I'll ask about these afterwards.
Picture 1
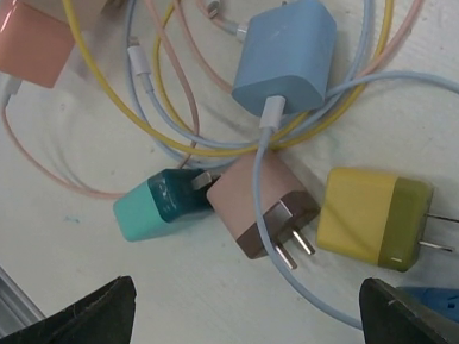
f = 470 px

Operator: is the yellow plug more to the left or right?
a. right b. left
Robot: a. right
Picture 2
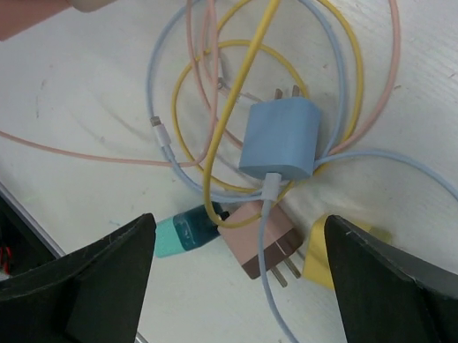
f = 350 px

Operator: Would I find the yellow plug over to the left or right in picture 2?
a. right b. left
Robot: a. right
